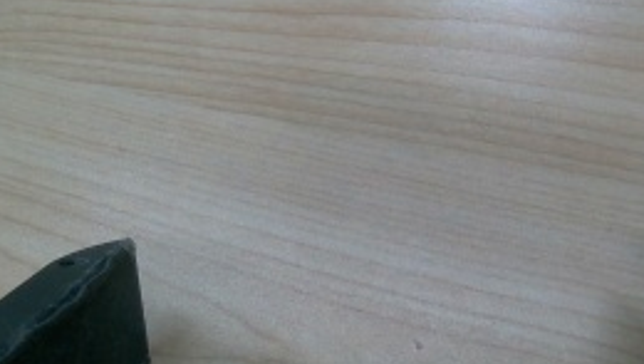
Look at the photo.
**What's the straight distance from the spot at <375, 261> over to the spot at <575, 90>?
[A] 8.6 in
[B] 2.5 in
[C] 4.6 in**
B

**how far away is the spot at <345, 263> from the camera in this shot
[A] 2.8 in
[B] 4.2 in**
B

**the depth at the spot at <184, 340>?
[A] 1.5 in
[B] 2.4 in
[C] 4.0 in**
C

**What's the 3D distance the spot at <120, 90> to the spot at <184, 340>?
[A] 1.4 in
[B] 2.5 in**
B

**Which is closest to the camera between the spot at <543, 305> and the spot at <575, 90>?
[A] the spot at <575, 90>
[B] the spot at <543, 305>**
B

**What is the distance between the camera and the spot at <375, 261>?
[A] 6.6 in
[B] 10.6 in
[C] 2.6 in
[D] 4.2 in**
D

**Compute the norm of the vector from the spot at <543, 305> to the spot at <345, 263>.
[A] 1.5 in
[B] 3.0 in**
A

**So how far away from us is the spot at <120, 90> in this picture?
[A] 46.3 in
[B] 10.8 in
[C] 5.2 in
[D] 22.4 in**
C

